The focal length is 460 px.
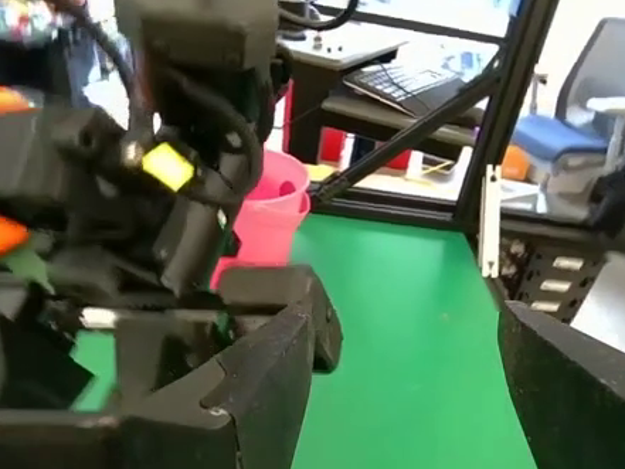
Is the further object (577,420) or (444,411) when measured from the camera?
(444,411)

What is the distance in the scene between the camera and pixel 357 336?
17.79 inches

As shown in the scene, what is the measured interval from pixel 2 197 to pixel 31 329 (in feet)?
0.22

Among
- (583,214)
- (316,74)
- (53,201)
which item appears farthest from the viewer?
(316,74)

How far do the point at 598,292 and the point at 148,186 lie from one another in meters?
2.38

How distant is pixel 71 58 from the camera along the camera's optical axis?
6.600ft

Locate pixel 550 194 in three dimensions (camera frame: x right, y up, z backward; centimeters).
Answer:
(139.4, 23.3, -257.7)

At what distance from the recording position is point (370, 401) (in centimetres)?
38.4

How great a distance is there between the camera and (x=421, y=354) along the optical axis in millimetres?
439

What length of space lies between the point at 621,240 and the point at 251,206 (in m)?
0.58

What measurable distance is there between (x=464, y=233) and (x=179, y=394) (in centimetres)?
64.4

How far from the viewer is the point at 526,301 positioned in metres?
0.71

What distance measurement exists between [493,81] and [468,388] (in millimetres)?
373

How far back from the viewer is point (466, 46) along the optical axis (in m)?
3.17

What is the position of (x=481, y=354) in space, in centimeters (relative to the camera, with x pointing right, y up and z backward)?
(17.1, -12.2, -44.8)

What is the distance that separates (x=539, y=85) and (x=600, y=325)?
151.2 centimetres

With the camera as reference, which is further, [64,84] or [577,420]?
[64,84]

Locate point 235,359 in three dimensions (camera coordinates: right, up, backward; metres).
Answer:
(-0.012, -0.020, -0.076)

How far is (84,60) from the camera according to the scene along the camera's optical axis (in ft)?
7.20

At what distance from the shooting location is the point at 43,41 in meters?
1.76

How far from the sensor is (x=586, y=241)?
656 mm

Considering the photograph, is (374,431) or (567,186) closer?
(374,431)

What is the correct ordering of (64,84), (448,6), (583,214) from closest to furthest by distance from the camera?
(583,214) → (64,84) → (448,6)
